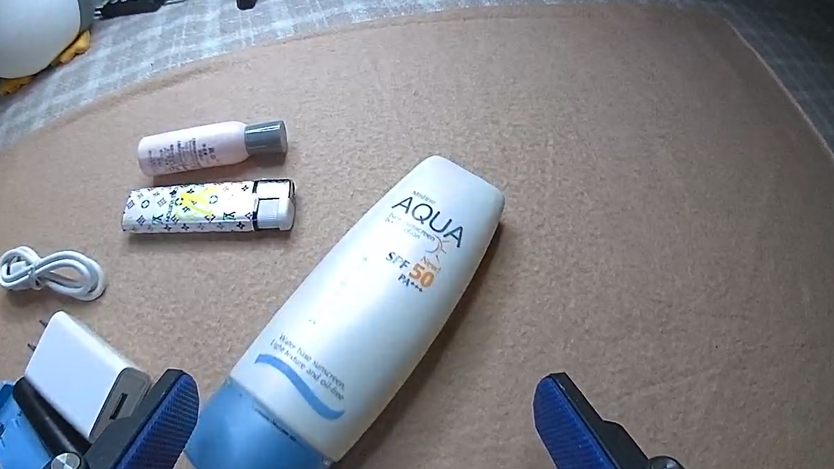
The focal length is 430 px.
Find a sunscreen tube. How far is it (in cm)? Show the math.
Location: (340, 347)
Edge pixels: (296, 290), (405, 378)
Size in pixels = √((405 - 296)² + (378 - 290)²) = 140 px
Real size ≈ 4.4 cm
Distance from the camera = focal length × real size / size in pixels = 430 × 4.4 / 140 = 13.5 cm
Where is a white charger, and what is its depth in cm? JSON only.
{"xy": [91, 384], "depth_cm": 13.0}
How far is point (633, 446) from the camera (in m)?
0.071
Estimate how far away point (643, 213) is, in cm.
16.7
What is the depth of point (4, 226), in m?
0.198
